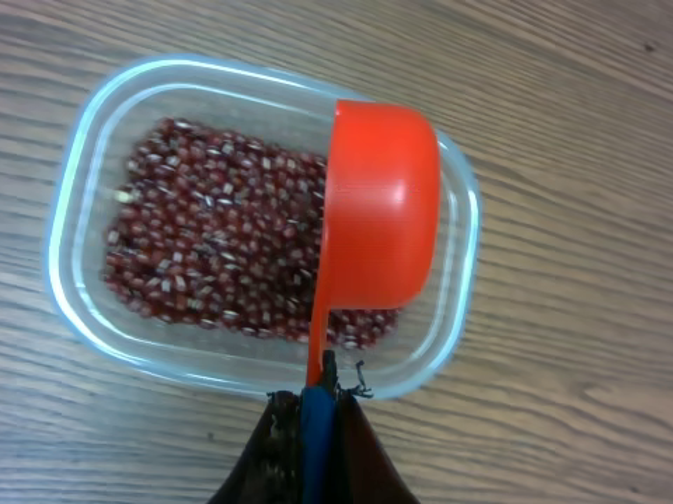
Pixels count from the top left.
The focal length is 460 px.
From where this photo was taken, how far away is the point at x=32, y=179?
The camera is 211 millimeters from the point at x=32, y=179.
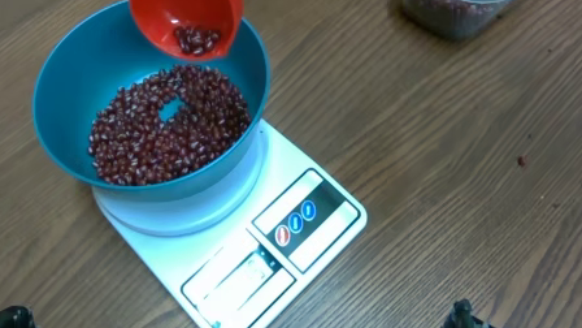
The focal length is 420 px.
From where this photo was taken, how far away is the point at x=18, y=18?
The camera is 462 millimeters from the point at x=18, y=18.
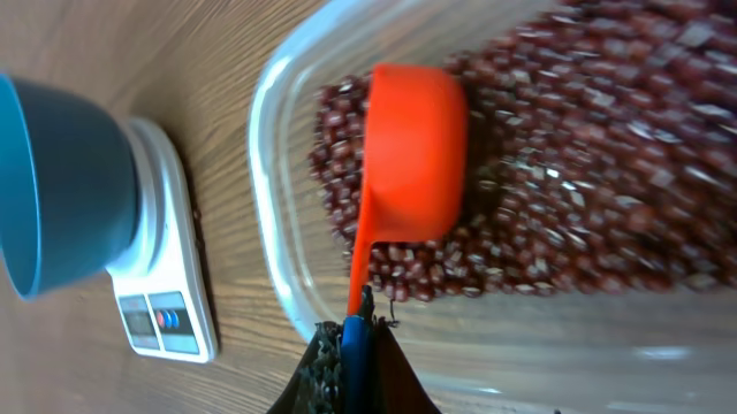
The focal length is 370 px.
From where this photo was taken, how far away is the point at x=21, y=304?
The camera is 796 millimeters from the point at x=21, y=304.
